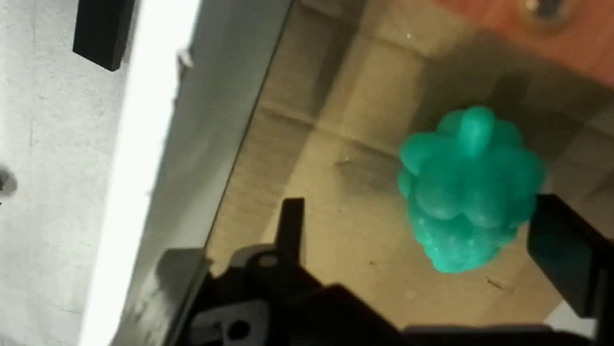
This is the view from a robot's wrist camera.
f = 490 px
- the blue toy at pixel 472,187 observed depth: 143 mm
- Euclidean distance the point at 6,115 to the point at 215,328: 959 mm
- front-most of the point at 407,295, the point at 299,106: The point at 299,106
